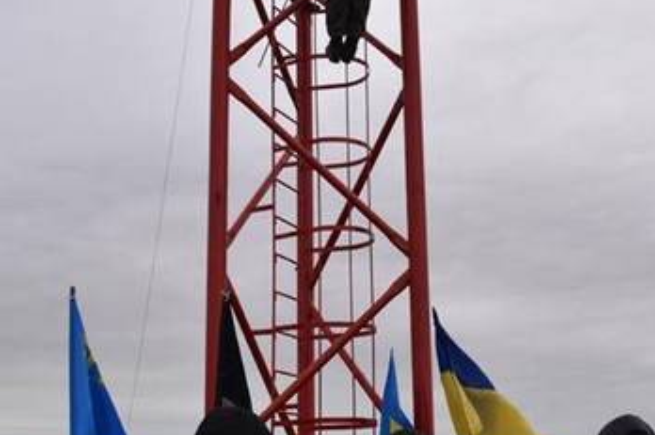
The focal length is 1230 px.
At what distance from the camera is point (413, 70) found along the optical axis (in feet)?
33.2

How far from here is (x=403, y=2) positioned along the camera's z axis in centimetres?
1025

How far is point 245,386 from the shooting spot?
885 cm

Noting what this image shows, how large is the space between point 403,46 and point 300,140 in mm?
1380

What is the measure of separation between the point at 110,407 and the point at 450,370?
258 centimetres

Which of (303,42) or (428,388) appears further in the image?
(303,42)

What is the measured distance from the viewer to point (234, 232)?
9.86 meters

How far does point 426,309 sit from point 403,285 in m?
0.27

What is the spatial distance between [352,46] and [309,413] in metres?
3.07

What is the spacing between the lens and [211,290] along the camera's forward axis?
30.8ft

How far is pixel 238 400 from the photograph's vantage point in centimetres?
872

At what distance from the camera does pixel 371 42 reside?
33.5 ft

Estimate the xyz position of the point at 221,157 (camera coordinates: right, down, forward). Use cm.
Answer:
(-84, -48, 971)

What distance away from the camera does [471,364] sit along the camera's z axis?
31.1ft

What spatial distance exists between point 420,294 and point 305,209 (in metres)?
1.73

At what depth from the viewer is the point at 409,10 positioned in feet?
33.6

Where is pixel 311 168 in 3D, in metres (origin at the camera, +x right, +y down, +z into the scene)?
(-0.14, -0.42, 10.53)

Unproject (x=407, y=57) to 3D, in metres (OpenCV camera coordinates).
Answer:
(0.66, -1.33, 10.15)

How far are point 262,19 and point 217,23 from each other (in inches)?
43.7

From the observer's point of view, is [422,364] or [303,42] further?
[303,42]
